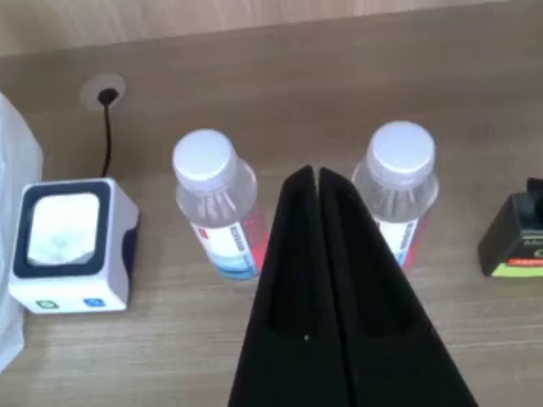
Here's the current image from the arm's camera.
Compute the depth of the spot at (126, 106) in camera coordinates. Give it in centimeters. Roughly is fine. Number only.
60
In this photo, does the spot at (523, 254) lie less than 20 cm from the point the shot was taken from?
no
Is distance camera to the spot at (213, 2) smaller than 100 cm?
yes
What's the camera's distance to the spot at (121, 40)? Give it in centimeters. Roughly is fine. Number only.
64
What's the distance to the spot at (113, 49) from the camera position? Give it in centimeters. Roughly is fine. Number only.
64
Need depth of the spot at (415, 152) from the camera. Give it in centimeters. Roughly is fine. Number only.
33
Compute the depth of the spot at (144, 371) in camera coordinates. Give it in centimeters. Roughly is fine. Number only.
45
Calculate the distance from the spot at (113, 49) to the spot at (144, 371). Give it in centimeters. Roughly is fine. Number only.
41
